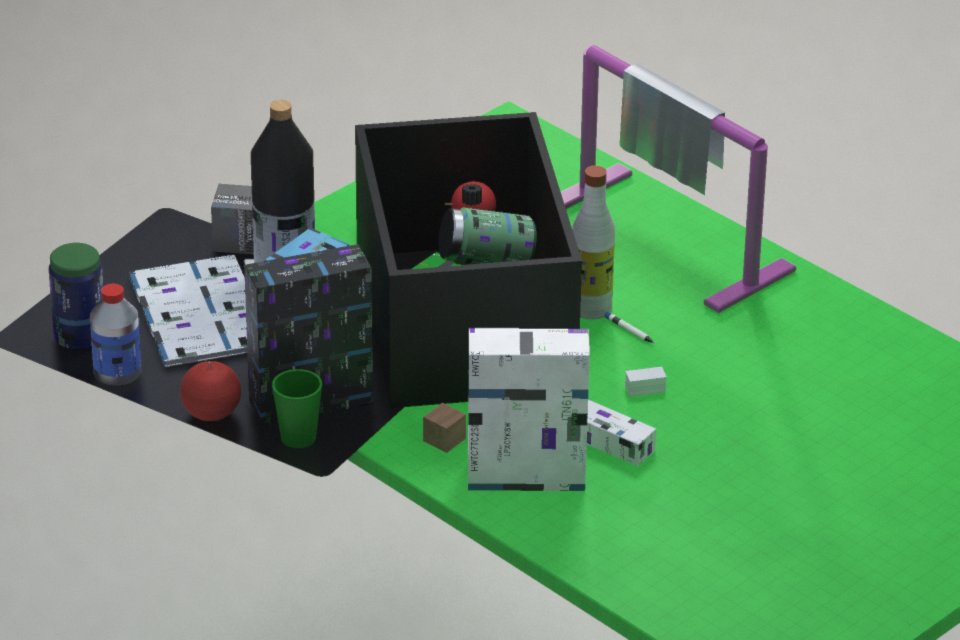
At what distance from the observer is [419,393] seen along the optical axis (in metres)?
4.780

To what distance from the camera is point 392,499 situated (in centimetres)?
608.4

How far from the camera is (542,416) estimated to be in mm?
4570

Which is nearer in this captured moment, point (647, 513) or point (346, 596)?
point (647, 513)

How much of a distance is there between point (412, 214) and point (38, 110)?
2224 millimetres

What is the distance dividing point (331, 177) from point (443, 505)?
237.3 cm

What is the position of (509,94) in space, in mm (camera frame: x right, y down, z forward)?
(60, -462, 7179)

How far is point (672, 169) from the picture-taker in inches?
197.95

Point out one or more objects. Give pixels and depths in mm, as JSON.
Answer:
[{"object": "box", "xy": [310, 326], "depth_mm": 4686}, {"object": "gear", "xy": [472, 194], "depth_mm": 4920}]

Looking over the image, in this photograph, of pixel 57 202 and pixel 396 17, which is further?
pixel 396 17

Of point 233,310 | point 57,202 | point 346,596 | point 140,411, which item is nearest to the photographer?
point 233,310

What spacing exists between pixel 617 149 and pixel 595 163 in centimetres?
182.0

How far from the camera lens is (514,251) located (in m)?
4.788

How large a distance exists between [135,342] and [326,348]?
0.280 meters

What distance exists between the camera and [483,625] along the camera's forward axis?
19.067 ft

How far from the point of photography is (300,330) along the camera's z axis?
15.368 ft

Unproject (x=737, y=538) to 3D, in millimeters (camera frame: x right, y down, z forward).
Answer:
(335, 285, 4564)

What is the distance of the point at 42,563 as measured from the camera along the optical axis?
5933 mm
